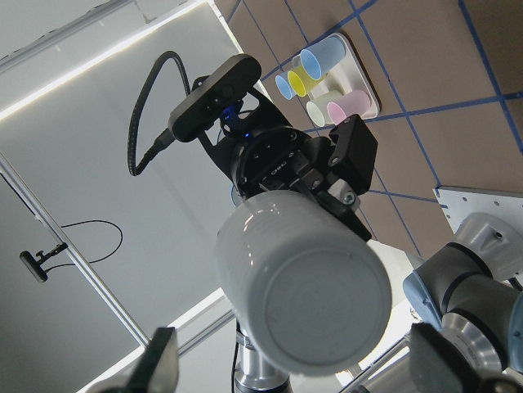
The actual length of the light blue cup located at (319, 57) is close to 11 cm.
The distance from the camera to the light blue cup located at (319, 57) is 85 cm.
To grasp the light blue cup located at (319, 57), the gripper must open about 7 cm.
